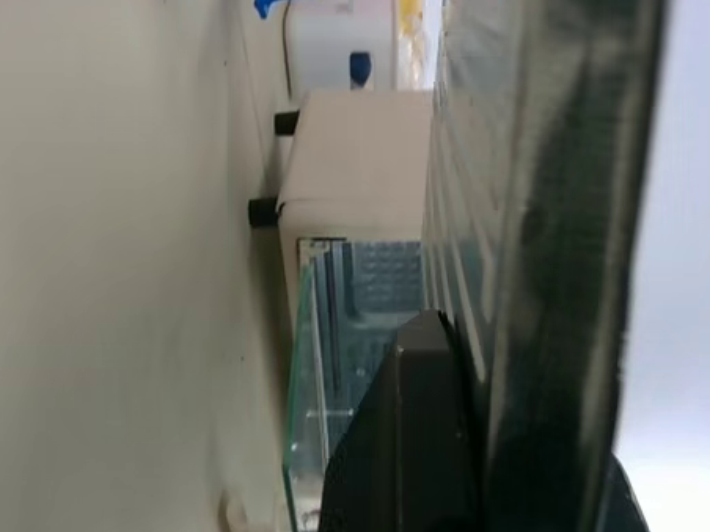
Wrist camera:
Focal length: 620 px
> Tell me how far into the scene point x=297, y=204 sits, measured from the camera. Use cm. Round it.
34 centimeters
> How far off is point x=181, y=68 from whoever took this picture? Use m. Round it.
0.23 meters
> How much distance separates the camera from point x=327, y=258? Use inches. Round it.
12 inches
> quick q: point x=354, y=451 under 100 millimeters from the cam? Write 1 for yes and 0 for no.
1
